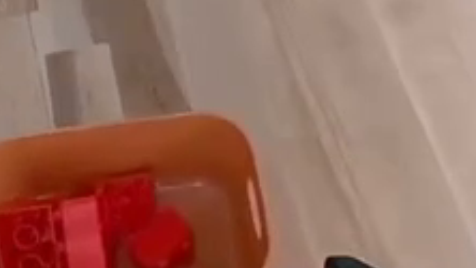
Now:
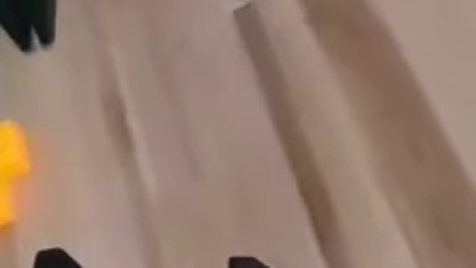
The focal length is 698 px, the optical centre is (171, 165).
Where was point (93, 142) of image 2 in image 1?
out of view
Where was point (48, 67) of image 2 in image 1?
out of view
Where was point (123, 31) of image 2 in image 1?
out of view
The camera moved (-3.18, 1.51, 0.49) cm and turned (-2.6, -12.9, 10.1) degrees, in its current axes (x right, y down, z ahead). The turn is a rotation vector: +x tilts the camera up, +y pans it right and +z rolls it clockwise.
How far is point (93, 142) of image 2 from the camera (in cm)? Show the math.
Same point in image 1: out of view, so can't triangulate
Depth by eye ≈ 46.7 cm
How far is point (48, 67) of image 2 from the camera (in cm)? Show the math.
Same point in image 1: out of view, so can't triangulate
Depth by eye ≈ 50.9 cm
